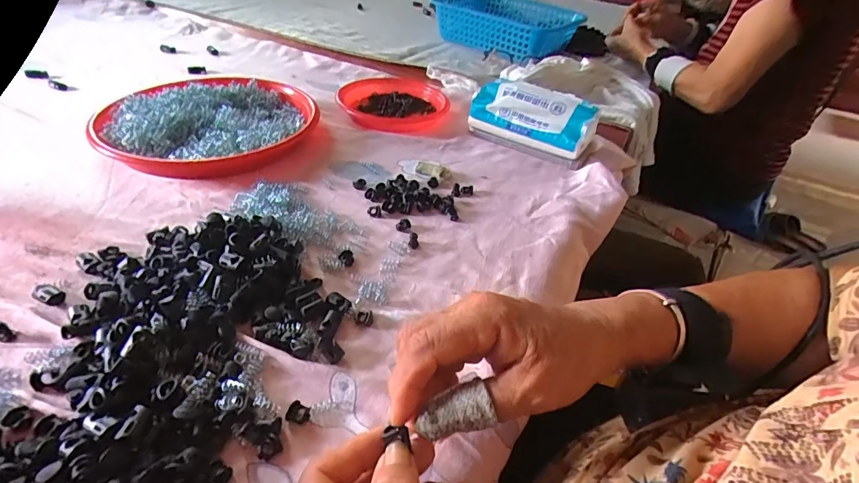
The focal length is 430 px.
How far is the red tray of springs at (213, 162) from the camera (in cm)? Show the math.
Opposite edges: (86, 137), (320, 116)
Physical span ≈ 29.9 cm
Span in the image = sqrt((320 - 86)^2 + (137 - 116)^2) = 235 px
Depth = focal length * physical span / span in the image = 430 * 29.9 / 235 = 54.7 cm
